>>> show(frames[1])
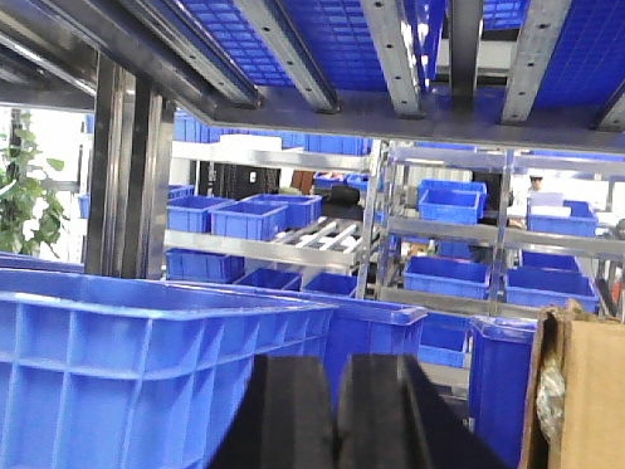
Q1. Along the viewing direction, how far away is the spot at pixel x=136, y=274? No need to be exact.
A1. Its depth is about 1037 mm.

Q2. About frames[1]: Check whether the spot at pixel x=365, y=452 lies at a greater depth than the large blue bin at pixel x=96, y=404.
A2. No

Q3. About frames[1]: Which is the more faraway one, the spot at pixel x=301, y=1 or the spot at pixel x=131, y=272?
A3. Probably the spot at pixel x=131, y=272.

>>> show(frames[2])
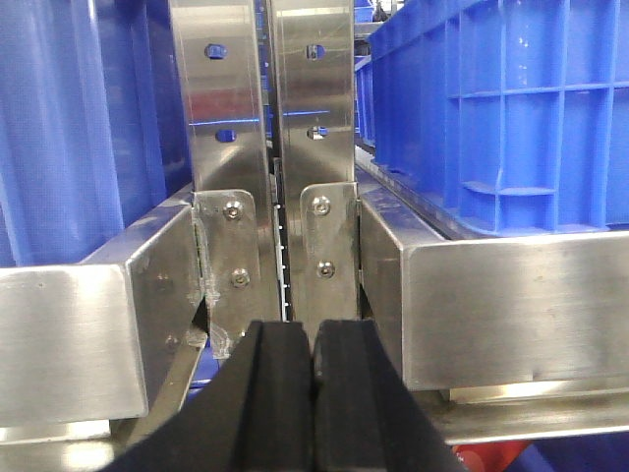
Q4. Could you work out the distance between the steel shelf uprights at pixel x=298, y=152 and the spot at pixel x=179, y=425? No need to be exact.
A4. approx 255 mm

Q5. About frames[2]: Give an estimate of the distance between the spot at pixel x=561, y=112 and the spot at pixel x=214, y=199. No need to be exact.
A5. Looks like 210 mm.

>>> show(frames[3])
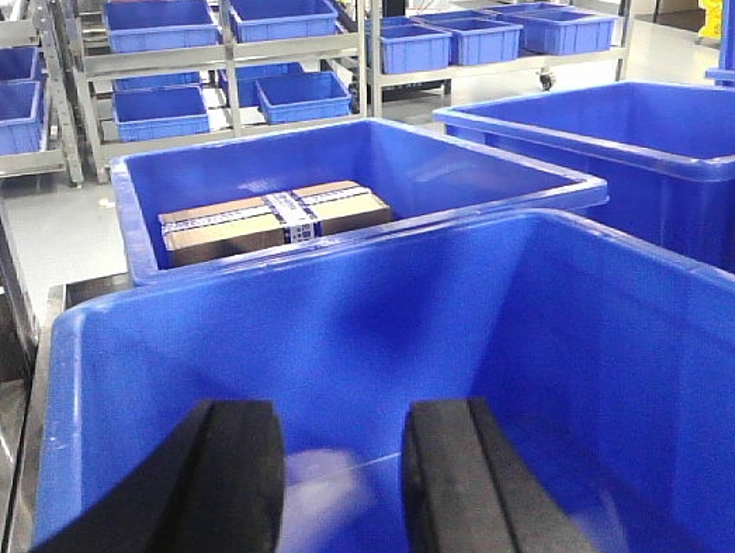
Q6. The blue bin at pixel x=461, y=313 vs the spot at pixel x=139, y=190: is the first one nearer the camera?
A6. Yes

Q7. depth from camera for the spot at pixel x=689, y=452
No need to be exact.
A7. Maybe 374 mm.

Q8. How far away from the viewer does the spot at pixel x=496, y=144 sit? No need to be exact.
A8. I'd say 801 mm.

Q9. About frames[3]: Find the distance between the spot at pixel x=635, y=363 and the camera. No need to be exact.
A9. That's 398 mm.

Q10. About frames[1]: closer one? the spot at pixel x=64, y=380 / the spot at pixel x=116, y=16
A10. Looks like the spot at pixel x=64, y=380.

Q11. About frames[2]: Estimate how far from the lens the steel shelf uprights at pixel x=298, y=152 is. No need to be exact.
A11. Somewhere near 317 mm.

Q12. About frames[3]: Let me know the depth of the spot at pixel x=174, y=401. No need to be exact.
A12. The camera is 410 mm from the spot at pixel x=174, y=401.

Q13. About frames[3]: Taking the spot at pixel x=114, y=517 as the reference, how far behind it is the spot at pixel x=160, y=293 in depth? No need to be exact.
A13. My estimate is 310 mm.

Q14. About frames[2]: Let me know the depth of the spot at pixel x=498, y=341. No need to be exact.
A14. I'd estimate 222 mm.

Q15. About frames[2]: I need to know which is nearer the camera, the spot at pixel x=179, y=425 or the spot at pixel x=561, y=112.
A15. The spot at pixel x=179, y=425, I think.

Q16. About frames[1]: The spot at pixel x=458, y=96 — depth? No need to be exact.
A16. 1038 mm.

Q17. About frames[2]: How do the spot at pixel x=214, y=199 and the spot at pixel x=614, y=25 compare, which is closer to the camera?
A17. The spot at pixel x=614, y=25 is the nearer one.

